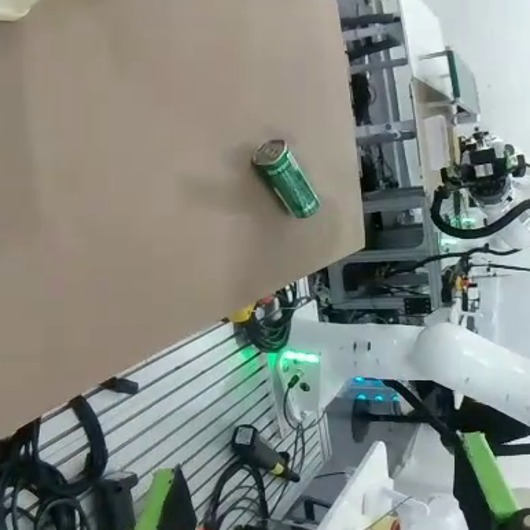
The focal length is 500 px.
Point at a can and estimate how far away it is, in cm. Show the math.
Pixel: (273, 159)
Opposite edges: (272, 188), (302, 170)
Span in the image = sqrt((302 - 272)**2 + (188 - 170)**2) = 35 px
Real span ~ 5.1 cm
Depth = focal length * real span / span in the image = 500 * 5.1 / 35 = 72.9 cm
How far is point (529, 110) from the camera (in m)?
3.796
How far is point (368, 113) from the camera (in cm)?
372.4
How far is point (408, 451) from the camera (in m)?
4.178
